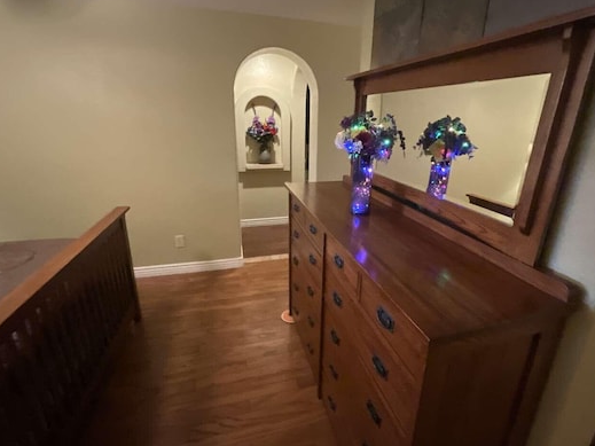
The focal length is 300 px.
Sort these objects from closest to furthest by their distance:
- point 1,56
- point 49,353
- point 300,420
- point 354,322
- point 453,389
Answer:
point 453,389
point 354,322
point 49,353
point 300,420
point 1,56

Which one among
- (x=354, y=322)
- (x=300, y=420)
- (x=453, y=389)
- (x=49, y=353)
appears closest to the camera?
(x=453, y=389)

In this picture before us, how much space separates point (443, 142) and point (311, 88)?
1947 millimetres

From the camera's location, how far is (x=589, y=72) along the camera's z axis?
0.65 metres

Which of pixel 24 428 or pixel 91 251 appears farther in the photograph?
pixel 91 251

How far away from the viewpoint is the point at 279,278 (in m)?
2.91

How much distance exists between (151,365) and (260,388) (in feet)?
2.35

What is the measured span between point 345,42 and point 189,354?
111 inches

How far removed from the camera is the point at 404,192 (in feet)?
4.68

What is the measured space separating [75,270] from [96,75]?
1.66 m

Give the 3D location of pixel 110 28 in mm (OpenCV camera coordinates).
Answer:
(-1385, -1469, 2277)

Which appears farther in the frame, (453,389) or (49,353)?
(49,353)

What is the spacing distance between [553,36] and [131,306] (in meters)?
2.66

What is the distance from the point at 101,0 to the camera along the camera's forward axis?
221 cm

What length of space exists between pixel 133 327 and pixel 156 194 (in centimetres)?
111

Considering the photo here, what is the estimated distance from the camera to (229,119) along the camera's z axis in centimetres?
264

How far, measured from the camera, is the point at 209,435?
1.54 metres

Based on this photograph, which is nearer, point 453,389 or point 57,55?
point 453,389

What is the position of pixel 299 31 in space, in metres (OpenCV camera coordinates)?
(0.03, -1.67, 2.51)

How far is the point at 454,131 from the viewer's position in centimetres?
115

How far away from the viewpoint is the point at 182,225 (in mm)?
2906

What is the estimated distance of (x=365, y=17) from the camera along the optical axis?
1.82m

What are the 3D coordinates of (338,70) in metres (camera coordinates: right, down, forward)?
(0.40, -1.43, 2.70)
